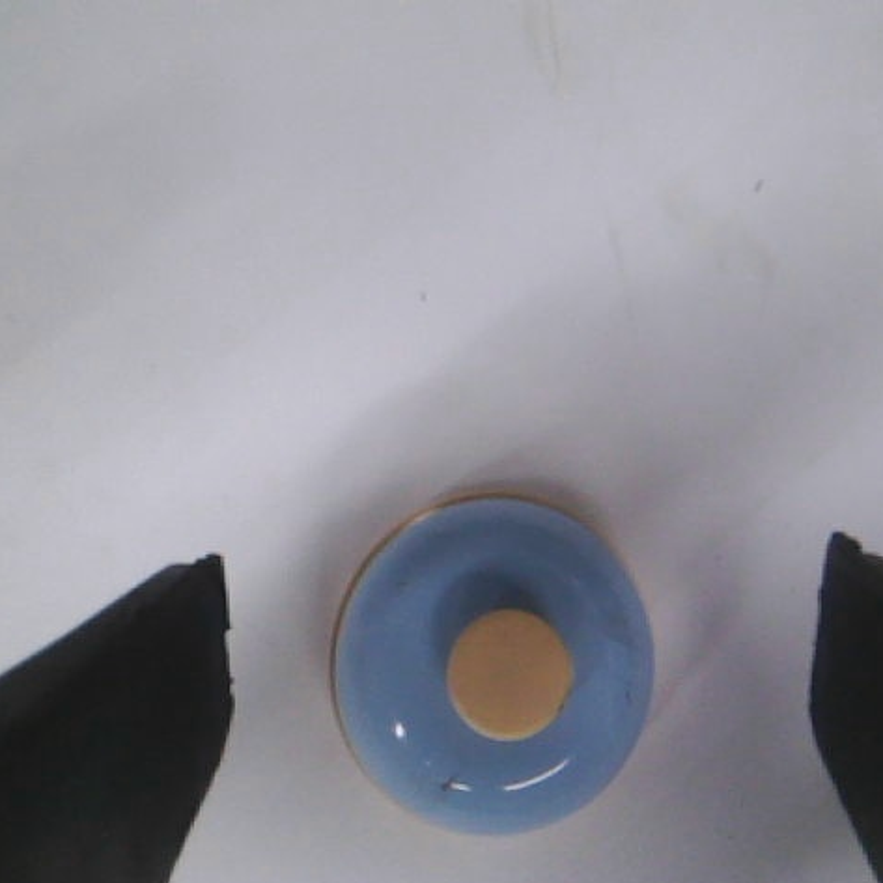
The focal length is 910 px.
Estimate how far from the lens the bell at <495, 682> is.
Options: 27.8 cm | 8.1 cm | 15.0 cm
15.0 cm
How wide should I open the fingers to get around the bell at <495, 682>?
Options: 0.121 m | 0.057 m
0.057 m
